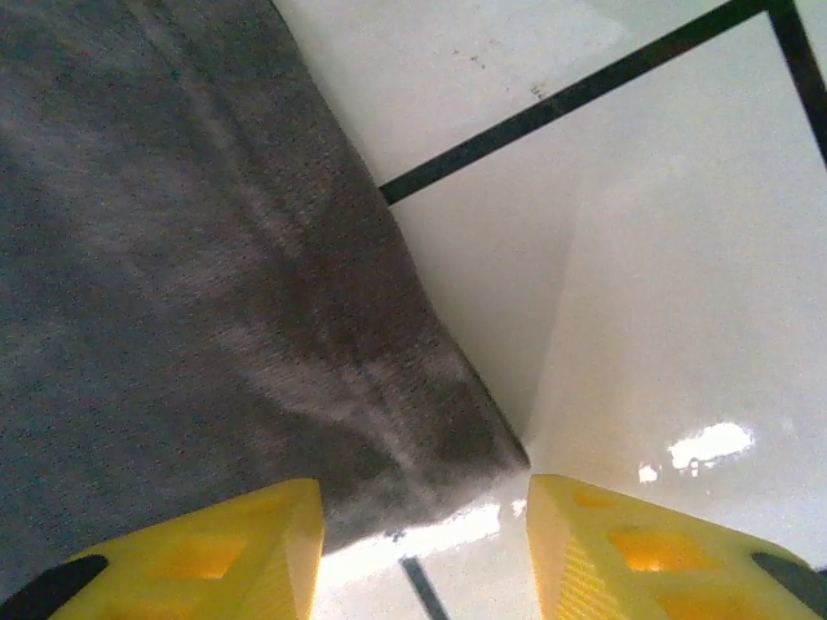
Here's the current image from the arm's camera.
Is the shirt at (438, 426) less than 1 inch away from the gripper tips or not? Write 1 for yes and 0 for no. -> 1
